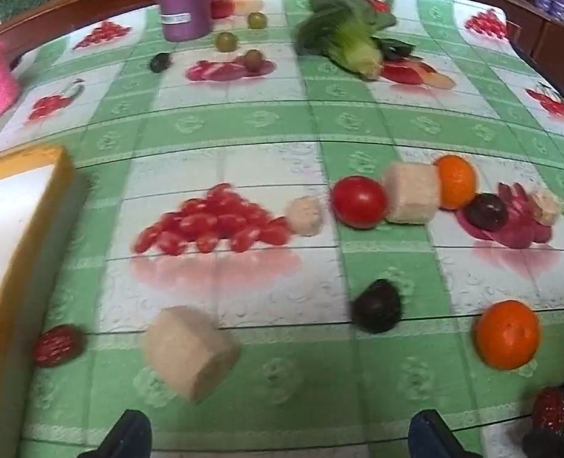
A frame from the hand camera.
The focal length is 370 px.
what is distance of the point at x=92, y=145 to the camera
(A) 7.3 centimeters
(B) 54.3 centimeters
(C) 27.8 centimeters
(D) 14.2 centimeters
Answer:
C
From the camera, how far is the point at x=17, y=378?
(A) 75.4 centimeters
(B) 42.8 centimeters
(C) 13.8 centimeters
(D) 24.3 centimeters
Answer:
C
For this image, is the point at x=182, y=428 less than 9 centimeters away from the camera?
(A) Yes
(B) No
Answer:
B
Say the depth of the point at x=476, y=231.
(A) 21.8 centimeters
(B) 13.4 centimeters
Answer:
A
